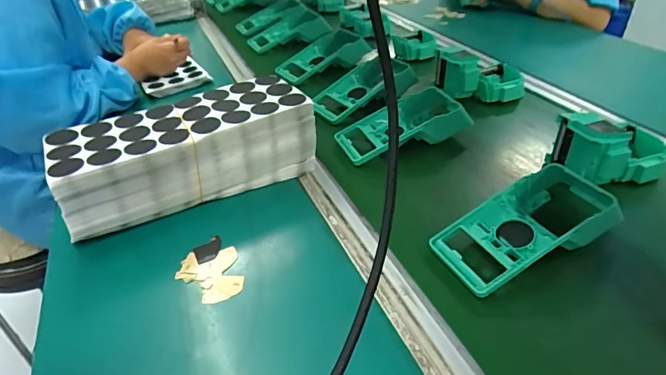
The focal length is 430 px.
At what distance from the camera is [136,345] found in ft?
1.240

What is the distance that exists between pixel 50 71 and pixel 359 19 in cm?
67.6

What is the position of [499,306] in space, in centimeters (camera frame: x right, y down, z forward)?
(15.3, 11.0, 40.2)

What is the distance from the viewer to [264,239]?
490mm

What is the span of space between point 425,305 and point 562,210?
21.0 cm

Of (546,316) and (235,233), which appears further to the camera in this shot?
(235,233)

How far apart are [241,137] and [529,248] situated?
334 mm

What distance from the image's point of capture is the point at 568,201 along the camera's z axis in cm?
49.0

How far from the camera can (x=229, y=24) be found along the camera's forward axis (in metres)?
1.183

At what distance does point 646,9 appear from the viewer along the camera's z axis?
1418 millimetres

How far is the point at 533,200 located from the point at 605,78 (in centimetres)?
58.6

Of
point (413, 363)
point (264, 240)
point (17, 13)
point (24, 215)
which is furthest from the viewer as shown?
point (24, 215)

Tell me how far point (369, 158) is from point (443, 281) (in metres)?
0.211

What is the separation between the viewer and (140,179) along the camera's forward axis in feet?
1.541

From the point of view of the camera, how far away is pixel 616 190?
1.729 feet

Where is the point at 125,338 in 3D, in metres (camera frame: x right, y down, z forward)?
(-0.190, 0.138, 0.387)

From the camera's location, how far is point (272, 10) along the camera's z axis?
1131mm

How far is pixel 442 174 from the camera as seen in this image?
56.1 cm

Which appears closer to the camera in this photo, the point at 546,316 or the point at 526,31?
the point at 546,316

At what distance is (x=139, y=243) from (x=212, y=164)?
0.408ft

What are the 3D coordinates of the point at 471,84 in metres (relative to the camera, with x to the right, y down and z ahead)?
(0.227, -0.169, 0.708)

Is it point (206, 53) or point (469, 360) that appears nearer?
point (469, 360)

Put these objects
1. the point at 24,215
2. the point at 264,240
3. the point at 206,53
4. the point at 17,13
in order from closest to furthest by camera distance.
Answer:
the point at 264,240 < the point at 17,13 < the point at 24,215 < the point at 206,53
